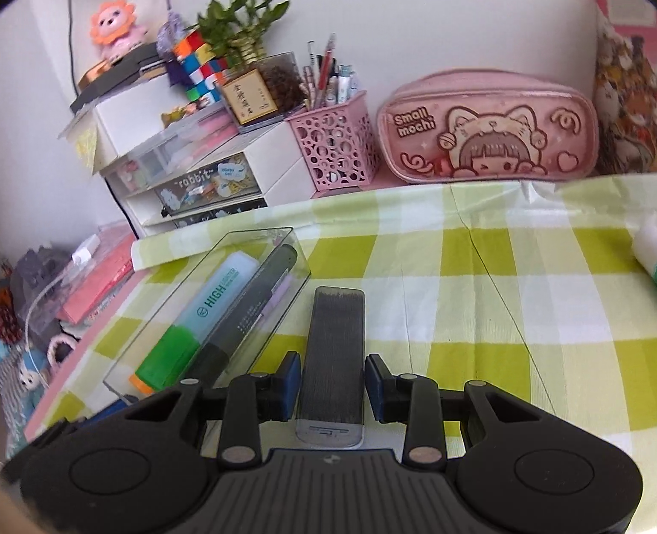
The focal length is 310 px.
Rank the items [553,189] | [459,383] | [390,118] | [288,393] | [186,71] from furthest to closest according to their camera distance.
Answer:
[186,71]
[390,118]
[553,189]
[459,383]
[288,393]

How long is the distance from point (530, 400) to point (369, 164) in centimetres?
30.2

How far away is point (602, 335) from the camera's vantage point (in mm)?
126

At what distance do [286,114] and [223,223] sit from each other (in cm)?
14.4

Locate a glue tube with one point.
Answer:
(655,259)

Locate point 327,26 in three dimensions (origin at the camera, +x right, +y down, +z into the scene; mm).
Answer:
(-1, -283, 294)

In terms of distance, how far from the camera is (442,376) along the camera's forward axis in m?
0.15

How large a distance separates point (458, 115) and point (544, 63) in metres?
0.16

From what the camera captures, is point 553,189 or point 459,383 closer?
point 459,383

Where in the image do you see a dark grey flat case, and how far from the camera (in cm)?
(335, 332), 16.0 cm

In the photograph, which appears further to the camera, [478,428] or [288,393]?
[288,393]

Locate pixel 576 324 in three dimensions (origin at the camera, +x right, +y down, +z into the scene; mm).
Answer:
(141, 30, 138)

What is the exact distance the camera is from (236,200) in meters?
0.31

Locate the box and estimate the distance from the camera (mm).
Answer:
(261, 332), 203 mm

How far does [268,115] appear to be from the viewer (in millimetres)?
330

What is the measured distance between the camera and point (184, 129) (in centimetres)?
28.6

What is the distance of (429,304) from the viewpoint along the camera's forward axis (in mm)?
191

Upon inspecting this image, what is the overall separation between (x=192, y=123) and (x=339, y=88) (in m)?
0.16

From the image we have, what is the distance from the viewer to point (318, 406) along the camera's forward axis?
12.5 centimetres

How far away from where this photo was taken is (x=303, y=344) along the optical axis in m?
0.20
